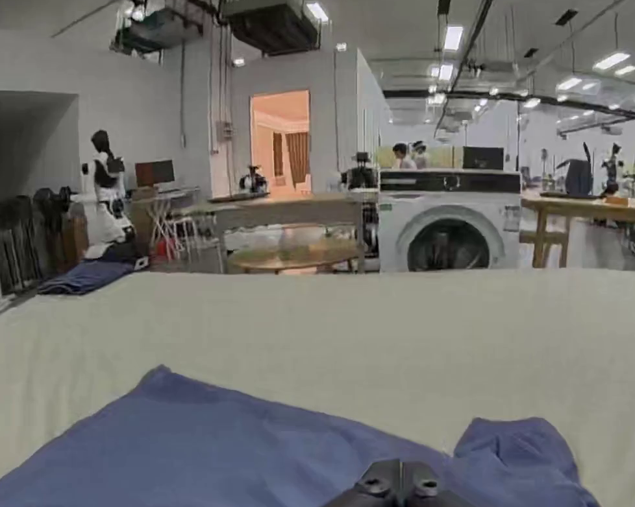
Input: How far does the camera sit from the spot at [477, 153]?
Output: 7.12 m
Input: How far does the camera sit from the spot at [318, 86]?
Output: 6.21 m
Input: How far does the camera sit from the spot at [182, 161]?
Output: 6.27 m
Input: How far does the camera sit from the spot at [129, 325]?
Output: 0.74 m
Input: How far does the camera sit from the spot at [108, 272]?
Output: 1.11 m
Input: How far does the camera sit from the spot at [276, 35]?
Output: 5.34 m
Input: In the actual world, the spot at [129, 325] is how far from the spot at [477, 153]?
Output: 7.72 m
